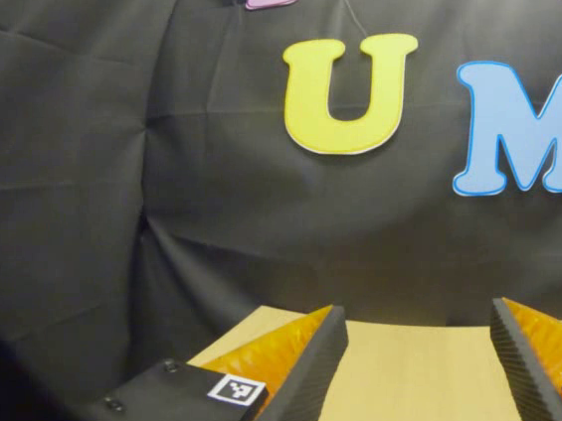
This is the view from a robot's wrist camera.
Q1. Along the viewing direction, how far away is the spot at <432, 135>?
A1. 67.1 centimeters

Q2. Compute the depth of the spot at <167, 70> in camera coordinates.
A2. 98.4 centimeters

Q3. How much distance separates the camera from the spot at <496, 9>?
A3. 54.7 centimeters

Q4. How much distance separates the camera from the spot at <520, 90>?
A4. 55.4 centimeters

Q5. Estimate the real-world distance between the spot at <210, 80> and the spot at <366, 351>.
A5. 93.7 centimeters

Q6. Length of the straight line joining the spot at <167, 70> and the spot at <496, 9>?
A6. 107.9 centimeters

Q7. Which has more distance from the camera: the spot at <264, 300> or the spot at <366, 351>?
A7. The spot at <264, 300>

